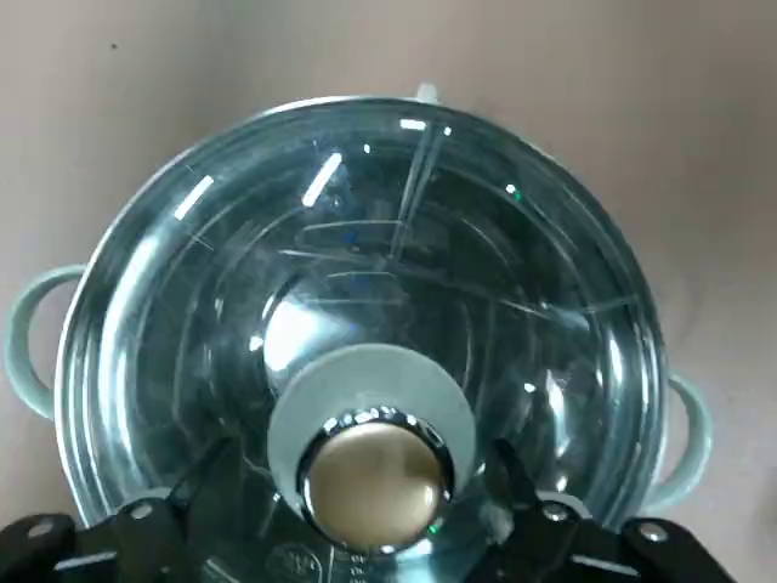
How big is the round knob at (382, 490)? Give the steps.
Physical size ≈ 3.7 cm
Edges: (317, 452), (432, 520)
Size in the image = √((432 − 317)² + (520 − 452)²) = 134 px
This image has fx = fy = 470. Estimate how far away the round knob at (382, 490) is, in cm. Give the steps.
Depth = focal length × physical size / size in the image = 470 × 3.7 / 134 = 13.0 cm
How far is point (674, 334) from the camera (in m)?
0.336
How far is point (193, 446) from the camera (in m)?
0.212
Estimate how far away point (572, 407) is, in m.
0.211
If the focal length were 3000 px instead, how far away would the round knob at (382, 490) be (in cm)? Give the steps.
Depth = focal length × physical size / size in the image = 3000 × 3.7 / 134 = 82.8 cm
